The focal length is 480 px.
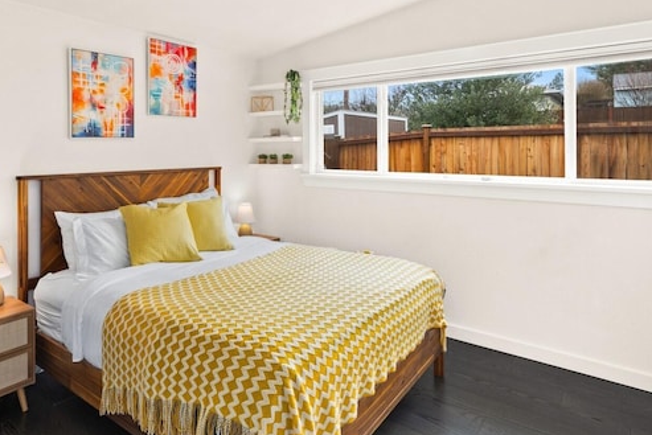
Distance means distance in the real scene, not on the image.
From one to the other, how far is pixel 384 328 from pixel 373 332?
10 cm

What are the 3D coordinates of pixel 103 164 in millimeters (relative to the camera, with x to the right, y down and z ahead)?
(-1606, -380, 3434)

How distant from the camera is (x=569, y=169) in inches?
129

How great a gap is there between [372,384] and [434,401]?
2.77 feet

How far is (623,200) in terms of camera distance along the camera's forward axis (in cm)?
296

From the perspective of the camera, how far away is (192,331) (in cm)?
195

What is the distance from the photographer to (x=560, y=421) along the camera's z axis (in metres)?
2.55

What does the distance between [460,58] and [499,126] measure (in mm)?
566

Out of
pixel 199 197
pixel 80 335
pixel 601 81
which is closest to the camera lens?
pixel 80 335

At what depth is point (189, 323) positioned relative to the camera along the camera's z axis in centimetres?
200

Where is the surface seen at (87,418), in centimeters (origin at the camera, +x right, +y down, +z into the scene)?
(-128, 108, 250)

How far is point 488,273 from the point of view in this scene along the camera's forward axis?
3.52 m

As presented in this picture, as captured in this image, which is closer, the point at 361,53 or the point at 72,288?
the point at 72,288

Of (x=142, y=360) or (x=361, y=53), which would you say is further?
(x=361, y=53)

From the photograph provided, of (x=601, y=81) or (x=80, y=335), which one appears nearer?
(x=80, y=335)

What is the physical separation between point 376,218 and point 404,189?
359 millimetres

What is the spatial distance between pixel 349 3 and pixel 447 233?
1.86m

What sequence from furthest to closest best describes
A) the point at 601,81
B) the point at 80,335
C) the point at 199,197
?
the point at 199,197, the point at 601,81, the point at 80,335

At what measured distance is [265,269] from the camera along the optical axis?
9.81 ft

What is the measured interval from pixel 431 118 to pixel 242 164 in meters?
1.86

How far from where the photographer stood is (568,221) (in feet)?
10.4

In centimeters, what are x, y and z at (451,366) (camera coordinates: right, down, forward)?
(85, 101, 321)

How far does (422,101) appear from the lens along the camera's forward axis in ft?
12.9
